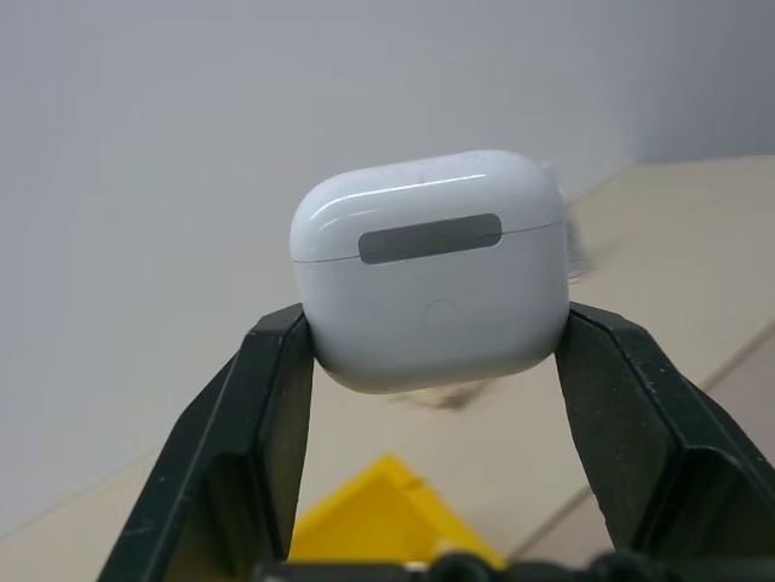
Is the breadth of the small glossy white plastic case @ (429, 261) smaller than 11 centimeters? (yes/no) yes
